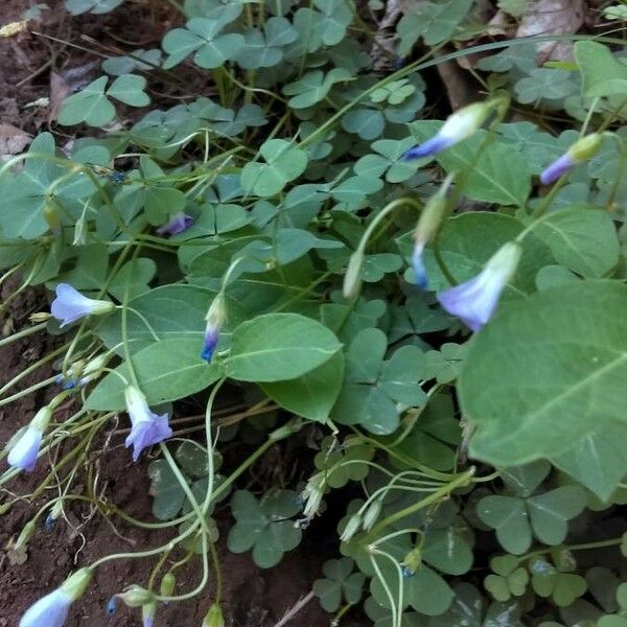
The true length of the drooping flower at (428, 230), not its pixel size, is 24 mm.
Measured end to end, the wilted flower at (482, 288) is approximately 19 mm.
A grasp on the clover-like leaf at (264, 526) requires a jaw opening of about 21 mm.
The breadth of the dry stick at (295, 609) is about 2 mm.
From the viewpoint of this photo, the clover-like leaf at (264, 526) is 332 mm away.
